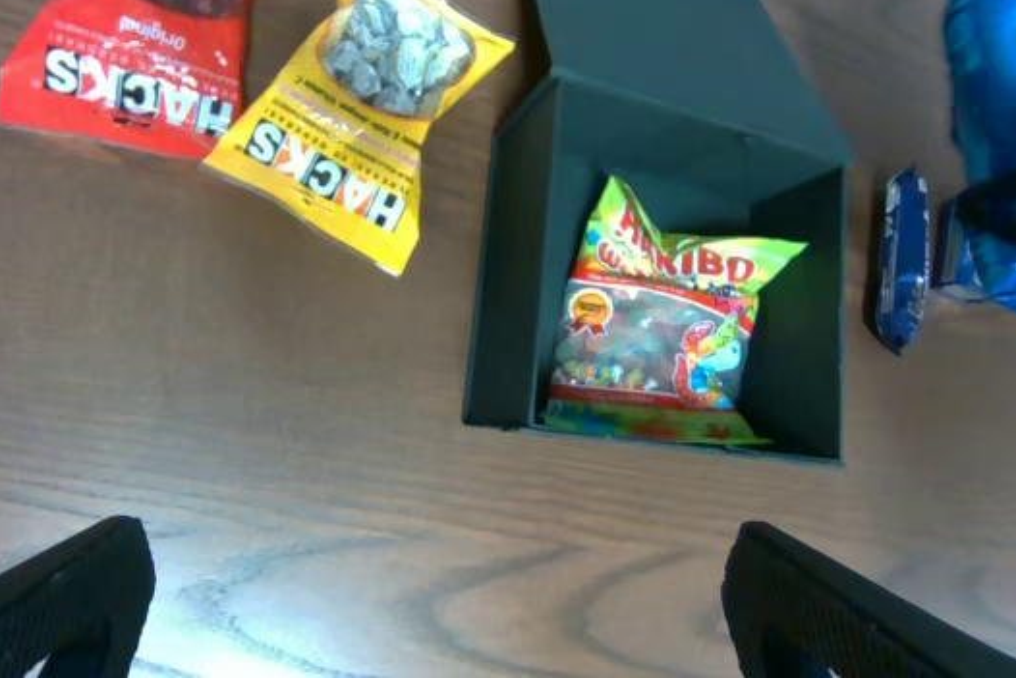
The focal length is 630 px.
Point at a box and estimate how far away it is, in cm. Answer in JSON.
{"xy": [675, 107], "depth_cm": 33.7}
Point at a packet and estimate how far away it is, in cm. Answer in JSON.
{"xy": [122, 72], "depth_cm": 30.8}
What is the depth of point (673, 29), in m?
0.387
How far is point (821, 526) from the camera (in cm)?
43.3
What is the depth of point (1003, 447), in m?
0.494
